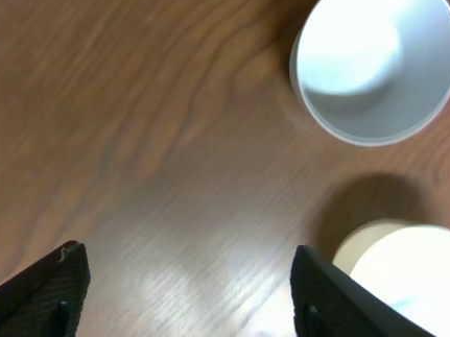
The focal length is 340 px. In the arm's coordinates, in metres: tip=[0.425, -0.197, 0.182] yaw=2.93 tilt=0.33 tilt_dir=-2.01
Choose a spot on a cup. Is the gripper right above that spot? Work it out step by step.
Cup: at (377, 56)
Spot straight below the gripper: (168, 166)
Gap right in the image: about 0.174 m
Gap up in the image: about 0.092 m
Image right, in the arm's axes = (cos(yaw), sin(yaw)) = (cos(2.93), sin(2.93)) = (-0.978, 0.210)
Image up, in the arm's axes = (-sin(yaw), cos(yaw)) = (-0.210, -0.978)
Move = gap right * image right + gap up * image up = 0.174 * (-0.978, 0.210) + 0.092 * (-0.210, -0.978) = (-0.189, -0.053) m
Target = tip + move = (0.425, -0.197) + (-0.189, -0.053) = (0.236, -0.250) m
Distance to move = sqrt((-0.189)^2 + (-0.053)^2) = 0.196 m
Lined up (within 0.02 m)? 0.196 >= 0.02, so no
